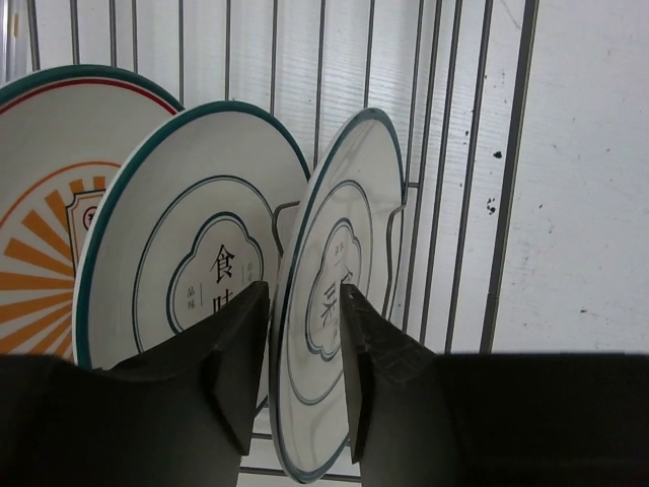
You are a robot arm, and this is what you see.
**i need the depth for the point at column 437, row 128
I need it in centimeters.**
27.7

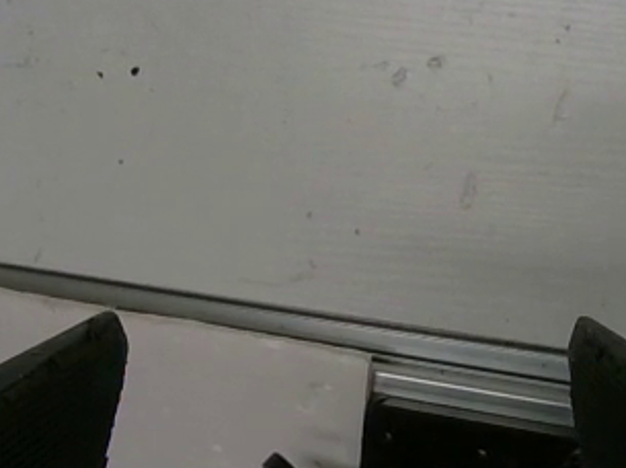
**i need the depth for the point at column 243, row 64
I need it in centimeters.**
33.4

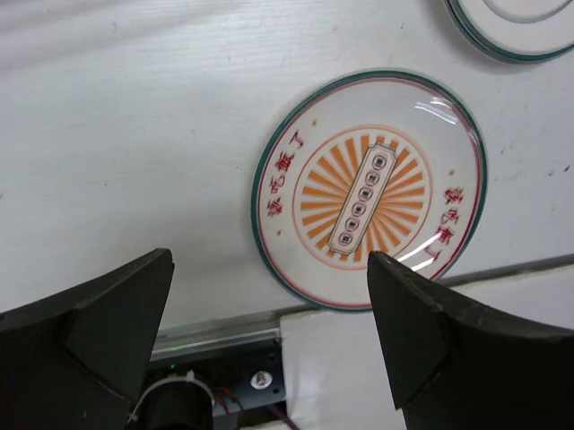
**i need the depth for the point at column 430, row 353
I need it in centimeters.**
8.5

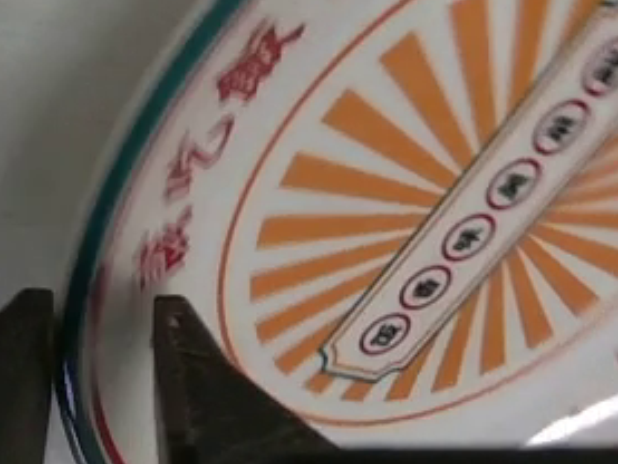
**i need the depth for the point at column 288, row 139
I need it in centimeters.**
15.0

